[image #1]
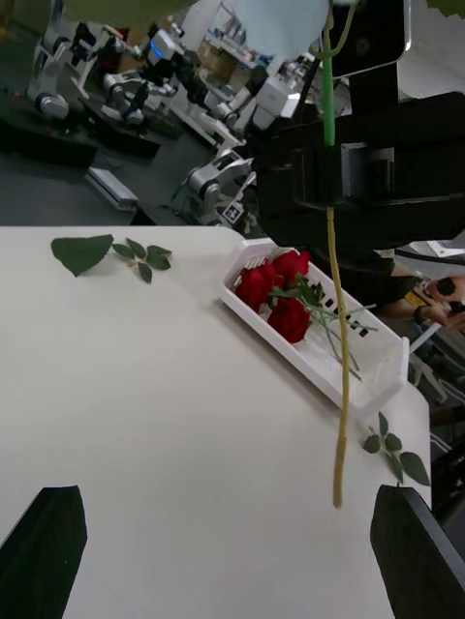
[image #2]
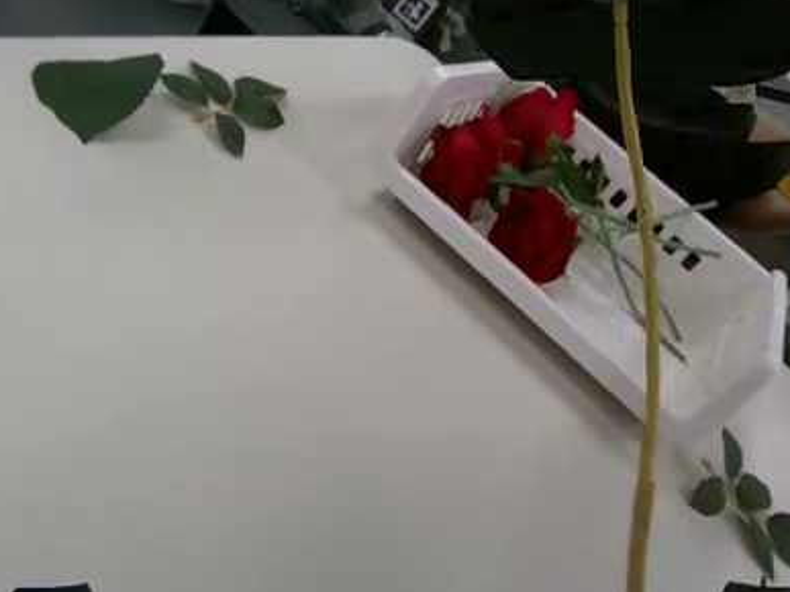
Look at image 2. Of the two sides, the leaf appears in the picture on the left.
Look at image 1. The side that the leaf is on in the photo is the left.
